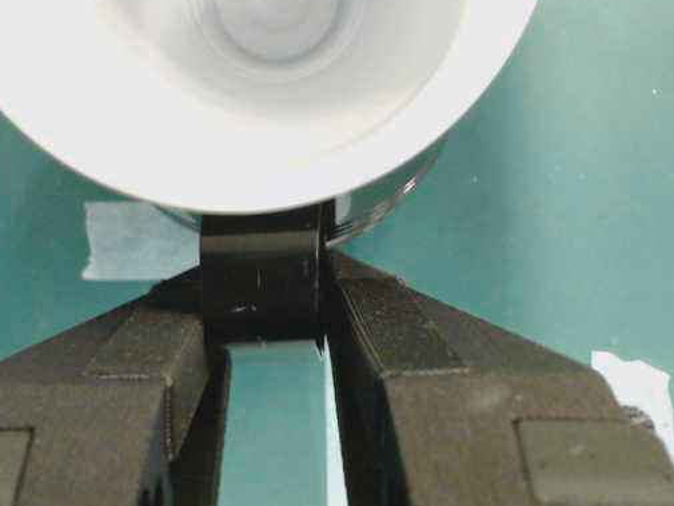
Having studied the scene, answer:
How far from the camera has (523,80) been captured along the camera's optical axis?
196 mm

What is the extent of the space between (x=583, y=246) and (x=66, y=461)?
0.464 feet

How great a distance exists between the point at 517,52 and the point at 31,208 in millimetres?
117

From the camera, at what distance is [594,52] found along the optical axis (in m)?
0.196

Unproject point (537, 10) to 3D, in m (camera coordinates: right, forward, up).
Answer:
(0.046, 0.197, 0.056)

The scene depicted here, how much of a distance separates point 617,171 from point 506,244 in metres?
0.030

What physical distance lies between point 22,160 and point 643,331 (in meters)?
0.145

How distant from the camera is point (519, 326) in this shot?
190 millimetres

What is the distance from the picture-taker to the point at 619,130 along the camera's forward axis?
195mm

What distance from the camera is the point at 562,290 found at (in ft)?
0.626

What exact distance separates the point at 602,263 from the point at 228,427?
0.090 meters

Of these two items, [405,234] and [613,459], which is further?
[405,234]

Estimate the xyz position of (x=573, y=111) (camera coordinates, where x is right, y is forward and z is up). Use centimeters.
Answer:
(5.4, 19.5, 3.2)

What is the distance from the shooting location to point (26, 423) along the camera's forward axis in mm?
81

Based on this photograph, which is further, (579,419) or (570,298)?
(570,298)

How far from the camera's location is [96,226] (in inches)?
7.53

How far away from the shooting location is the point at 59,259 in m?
0.190

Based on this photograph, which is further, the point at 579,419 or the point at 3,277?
the point at 3,277

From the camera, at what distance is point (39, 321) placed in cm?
18.9

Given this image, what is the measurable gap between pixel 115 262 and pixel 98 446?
0.116 meters

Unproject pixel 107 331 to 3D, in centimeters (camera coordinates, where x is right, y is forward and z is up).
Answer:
(-2.9, 10.8, -1.0)
